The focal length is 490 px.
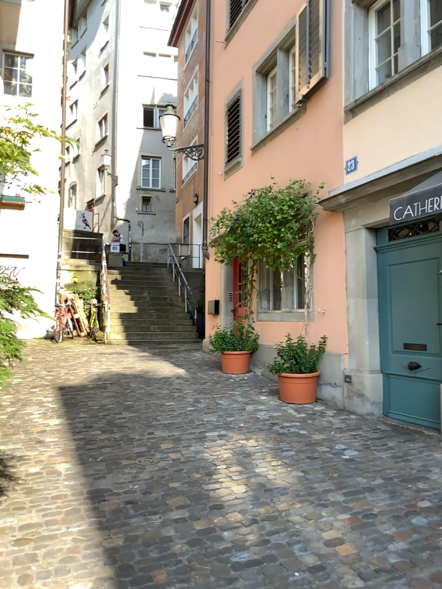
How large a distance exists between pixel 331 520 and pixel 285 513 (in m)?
0.27

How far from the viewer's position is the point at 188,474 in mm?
3559

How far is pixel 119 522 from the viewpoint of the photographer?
9.35ft

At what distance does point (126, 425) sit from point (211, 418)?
86 cm

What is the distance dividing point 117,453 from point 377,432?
2.38 meters

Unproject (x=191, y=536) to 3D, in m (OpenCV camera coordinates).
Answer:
(-0.17, 1.34, 2.70)

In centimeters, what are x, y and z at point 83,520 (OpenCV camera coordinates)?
(-82, 134, 287)

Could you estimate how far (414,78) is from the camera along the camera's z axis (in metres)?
4.62

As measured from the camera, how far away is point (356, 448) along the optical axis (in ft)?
13.4

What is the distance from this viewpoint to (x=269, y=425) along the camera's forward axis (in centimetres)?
476

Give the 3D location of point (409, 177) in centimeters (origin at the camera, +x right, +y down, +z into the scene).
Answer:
(175, -108, 457)

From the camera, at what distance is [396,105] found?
481 cm

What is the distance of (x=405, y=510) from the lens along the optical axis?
2.97m

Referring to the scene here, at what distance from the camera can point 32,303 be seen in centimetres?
198

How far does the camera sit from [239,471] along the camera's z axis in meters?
3.60

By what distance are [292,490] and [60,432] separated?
2.32 metres
